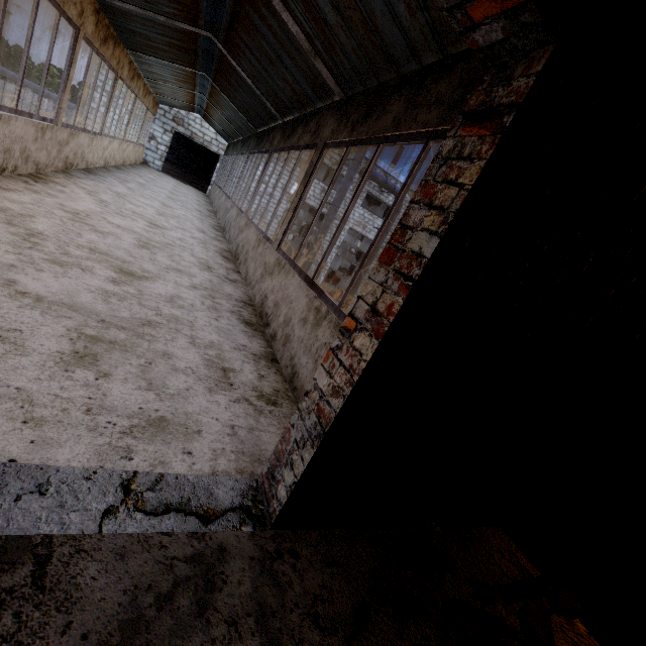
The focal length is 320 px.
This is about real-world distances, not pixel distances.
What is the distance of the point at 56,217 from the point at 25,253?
1491 mm

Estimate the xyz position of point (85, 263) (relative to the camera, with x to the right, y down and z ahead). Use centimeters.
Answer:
(-237, -59, 322)

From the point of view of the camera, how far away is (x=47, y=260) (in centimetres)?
292

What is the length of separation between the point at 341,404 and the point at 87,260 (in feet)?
10.8

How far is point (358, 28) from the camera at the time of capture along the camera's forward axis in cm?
291

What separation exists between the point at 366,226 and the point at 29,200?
2003 centimetres

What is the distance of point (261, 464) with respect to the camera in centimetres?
194

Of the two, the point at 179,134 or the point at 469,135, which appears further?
the point at 179,134

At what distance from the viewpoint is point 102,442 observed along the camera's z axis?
158cm

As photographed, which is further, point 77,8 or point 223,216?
point 223,216

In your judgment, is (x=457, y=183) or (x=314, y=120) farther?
(x=314, y=120)

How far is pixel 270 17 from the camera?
3887 mm

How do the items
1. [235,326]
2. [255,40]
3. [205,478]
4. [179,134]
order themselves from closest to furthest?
[205,478], [235,326], [255,40], [179,134]

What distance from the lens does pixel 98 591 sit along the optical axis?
107 centimetres

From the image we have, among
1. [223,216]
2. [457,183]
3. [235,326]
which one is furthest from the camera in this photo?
[223,216]

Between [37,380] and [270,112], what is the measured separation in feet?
23.6

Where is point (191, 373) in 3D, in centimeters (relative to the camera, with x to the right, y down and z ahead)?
(-99, 38, 242)

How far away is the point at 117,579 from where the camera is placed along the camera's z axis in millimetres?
1124

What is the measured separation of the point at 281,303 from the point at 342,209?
18922 mm

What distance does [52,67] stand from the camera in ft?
181

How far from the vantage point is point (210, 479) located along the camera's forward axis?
5.45 feet

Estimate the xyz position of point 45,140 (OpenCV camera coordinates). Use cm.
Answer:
(-459, -302, 536)

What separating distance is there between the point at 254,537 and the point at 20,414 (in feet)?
4.05
